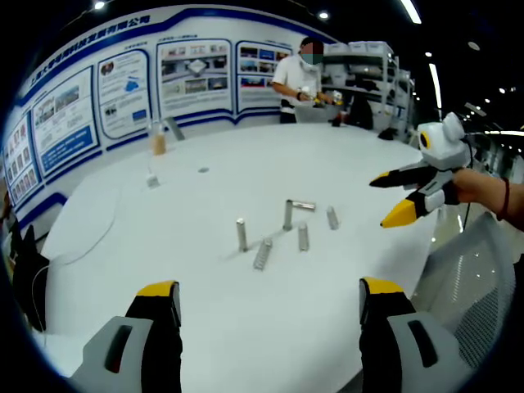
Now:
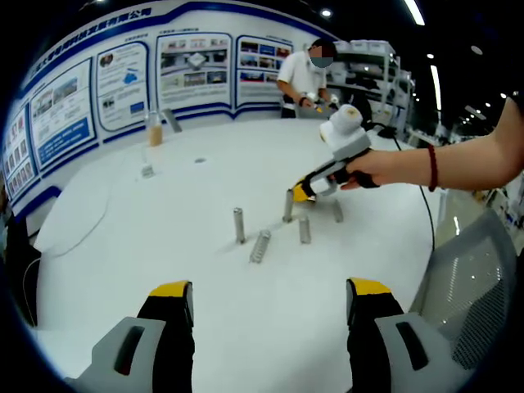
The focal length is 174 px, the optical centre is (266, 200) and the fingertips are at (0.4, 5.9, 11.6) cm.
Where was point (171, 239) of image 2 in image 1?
[177, 248]
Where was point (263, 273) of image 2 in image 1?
[265, 279]
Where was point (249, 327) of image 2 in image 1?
[252, 330]
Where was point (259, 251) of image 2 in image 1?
[261, 259]
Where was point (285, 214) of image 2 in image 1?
[285, 223]
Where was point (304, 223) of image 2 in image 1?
[303, 230]
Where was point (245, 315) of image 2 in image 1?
[248, 318]
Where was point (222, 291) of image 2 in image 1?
[226, 296]
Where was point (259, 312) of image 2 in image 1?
[262, 315]
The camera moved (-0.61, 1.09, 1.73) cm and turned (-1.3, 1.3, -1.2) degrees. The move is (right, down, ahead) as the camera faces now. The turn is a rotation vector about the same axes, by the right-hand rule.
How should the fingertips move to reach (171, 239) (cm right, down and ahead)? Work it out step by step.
In image 1: (177, 248)
Lens distortion: too large to triangulate
Depth ≈ 24.4 cm
Right of the camera ≈ -15.2 cm
Down from the camera ≈ 6.2 cm
From the fingertips = (right, down, depth) − fingertips = (-15.2, 6.2, 24.4) − (0.4, 5.9, 11.6) = (-15.6, 0.3, 12.8) cm
Between the fingers? no
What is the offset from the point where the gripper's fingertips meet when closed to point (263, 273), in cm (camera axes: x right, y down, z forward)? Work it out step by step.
In image 1: (265, 279)
Lens distortion: small
Without the rotation = (265, 279) rotated by (1.3, -1.3, 1.2) degrees = (259, 274)
Disparity in x = 259 − 263 = -4 px, too small to triangulate
Depth ≈ 20.8 cm
Right of the camera ≈ -0.4 cm
Down from the camera ≈ 9.2 cm
From the fingertips = (right, down, depth) − fingertips = (-0.4, 9.2, 20.8) − (0.4, 5.9, 11.6) = (-0.8, 3.3, 9.2) cm
Between the fingers? no
